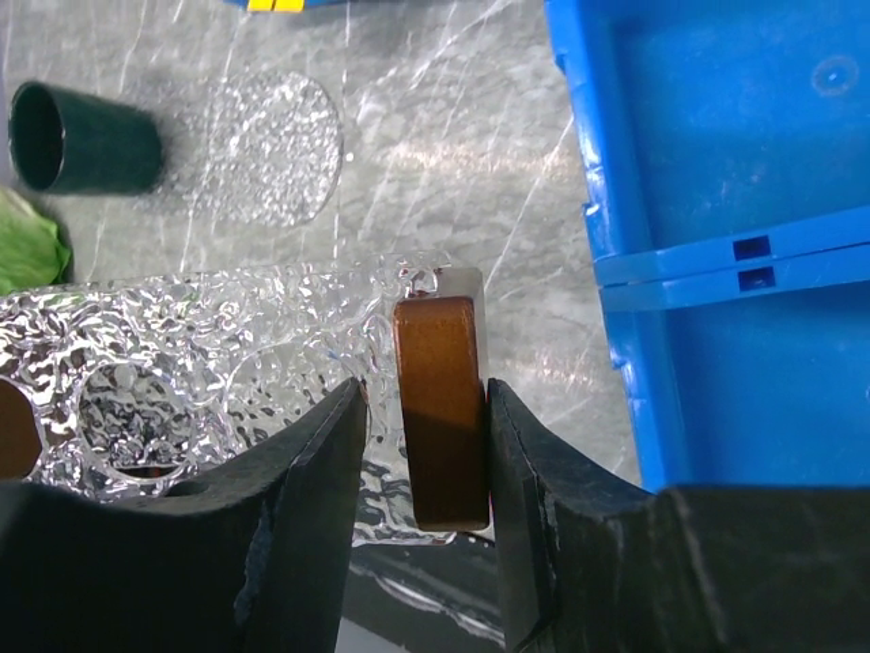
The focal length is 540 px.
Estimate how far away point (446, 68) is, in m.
0.34
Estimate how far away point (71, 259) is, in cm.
59.2
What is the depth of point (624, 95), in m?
0.29
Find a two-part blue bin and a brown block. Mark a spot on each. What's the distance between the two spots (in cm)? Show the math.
Two-part blue bin: pixel (723, 112), depth ≈ 27.1 cm
Brown block: pixel (439, 329), depth ≈ 12.4 cm
Gap in the image plane ≈ 18.1 cm
Depth gap = 27.1 − 12.4 = 14.7 cm
Total distance = √(gap in the image plane² + depth gap²) = √(18.1² + 14.7²) = 23.3 cm
